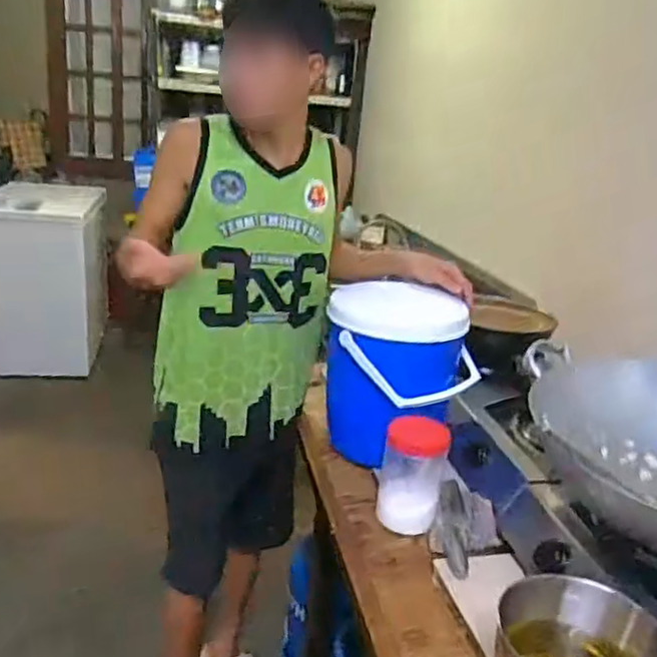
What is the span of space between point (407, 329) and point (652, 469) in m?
0.487

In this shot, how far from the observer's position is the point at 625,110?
80.51 inches

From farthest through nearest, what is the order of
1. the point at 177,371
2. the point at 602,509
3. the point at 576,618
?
the point at 177,371 > the point at 602,509 > the point at 576,618

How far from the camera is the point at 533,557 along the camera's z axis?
100.6 centimetres

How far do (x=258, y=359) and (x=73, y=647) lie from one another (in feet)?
5.336

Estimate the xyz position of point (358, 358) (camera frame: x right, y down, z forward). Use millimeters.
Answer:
(53, 54, 1207)

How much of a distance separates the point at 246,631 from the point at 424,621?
92.9 centimetres

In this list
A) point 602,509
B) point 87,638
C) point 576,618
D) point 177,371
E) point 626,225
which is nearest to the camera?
point 576,618

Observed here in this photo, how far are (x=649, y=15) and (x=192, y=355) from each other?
5.152 ft

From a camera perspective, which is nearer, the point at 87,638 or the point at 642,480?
the point at 642,480

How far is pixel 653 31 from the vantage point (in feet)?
6.120

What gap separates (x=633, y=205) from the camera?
2.032 m

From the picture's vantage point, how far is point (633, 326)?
201.7 centimetres

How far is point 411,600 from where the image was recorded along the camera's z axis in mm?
965

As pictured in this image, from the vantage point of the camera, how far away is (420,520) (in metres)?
1.092

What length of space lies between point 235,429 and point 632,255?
53.73 inches

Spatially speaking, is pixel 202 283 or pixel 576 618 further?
pixel 202 283

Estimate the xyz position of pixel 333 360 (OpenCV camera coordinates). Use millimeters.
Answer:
(8, 62, 1295)

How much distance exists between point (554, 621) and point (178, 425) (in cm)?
79.1

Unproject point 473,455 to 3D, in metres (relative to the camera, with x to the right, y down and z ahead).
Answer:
(0.278, 0.243, 1.272)

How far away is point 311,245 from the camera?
1.357 metres

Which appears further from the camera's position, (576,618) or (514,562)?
(514,562)

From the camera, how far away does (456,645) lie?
89.3cm
